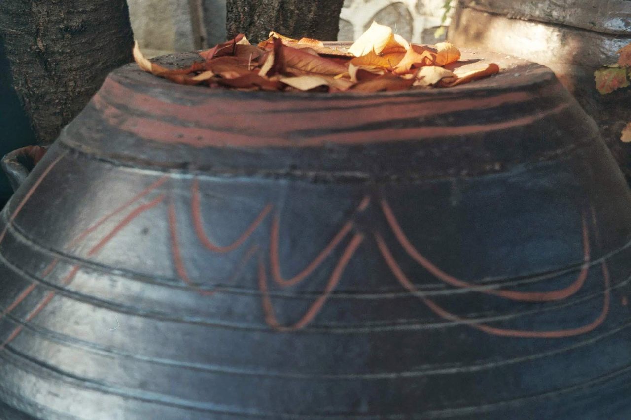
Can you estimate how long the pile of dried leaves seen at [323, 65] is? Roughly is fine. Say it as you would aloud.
Thirty-two centimetres.

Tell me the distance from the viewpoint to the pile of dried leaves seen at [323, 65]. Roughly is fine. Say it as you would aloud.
One hundred two centimetres.

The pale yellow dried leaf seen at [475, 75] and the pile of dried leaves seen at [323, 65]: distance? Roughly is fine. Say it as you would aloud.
Thirteen centimetres.

